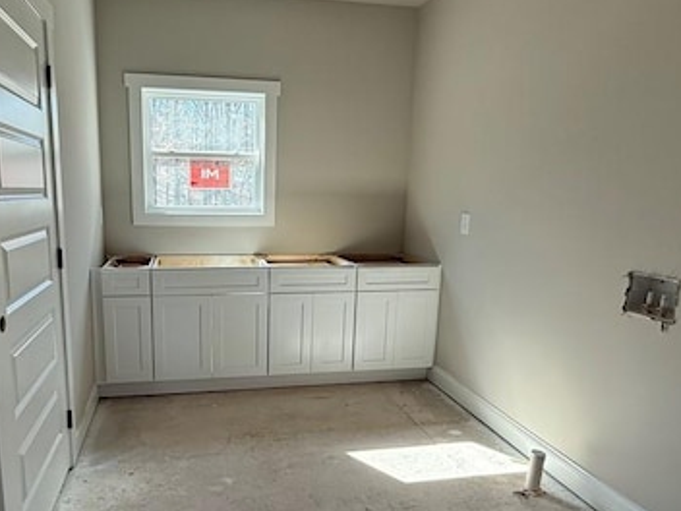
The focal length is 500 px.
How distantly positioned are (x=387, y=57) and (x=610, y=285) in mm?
2347

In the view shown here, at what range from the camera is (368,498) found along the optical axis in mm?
2204

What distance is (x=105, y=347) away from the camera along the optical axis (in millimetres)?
2954

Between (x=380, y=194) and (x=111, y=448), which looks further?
(x=380, y=194)

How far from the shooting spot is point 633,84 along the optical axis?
2.18m

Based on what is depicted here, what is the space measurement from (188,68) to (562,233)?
99.2 inches

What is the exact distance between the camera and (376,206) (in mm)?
3975

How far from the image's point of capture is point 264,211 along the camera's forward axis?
368 centimetres

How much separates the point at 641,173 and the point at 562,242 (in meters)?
0.47

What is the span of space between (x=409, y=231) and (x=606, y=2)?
198 centimetres

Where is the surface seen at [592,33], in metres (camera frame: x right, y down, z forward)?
(1.04, -0.93, 2.37)

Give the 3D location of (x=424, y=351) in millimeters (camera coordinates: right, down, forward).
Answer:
(563, 692, 3636)

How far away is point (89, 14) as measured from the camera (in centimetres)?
299

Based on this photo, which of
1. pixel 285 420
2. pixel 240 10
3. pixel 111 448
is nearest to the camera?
pixel 111 448

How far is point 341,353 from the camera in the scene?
3450 mm

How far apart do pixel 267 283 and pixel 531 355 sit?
156 centimetres

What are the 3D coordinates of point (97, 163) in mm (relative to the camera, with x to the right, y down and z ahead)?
(-1600, -594, 3117)

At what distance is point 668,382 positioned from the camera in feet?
6.69

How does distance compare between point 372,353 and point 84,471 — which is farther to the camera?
point 372,353

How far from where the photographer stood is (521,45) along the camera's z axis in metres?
2.79

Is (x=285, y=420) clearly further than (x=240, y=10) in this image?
No

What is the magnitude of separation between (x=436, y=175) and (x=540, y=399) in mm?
1643

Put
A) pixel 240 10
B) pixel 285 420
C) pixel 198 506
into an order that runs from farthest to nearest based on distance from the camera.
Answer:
pixel 240 10
pixel 285 420
pixel 198 506
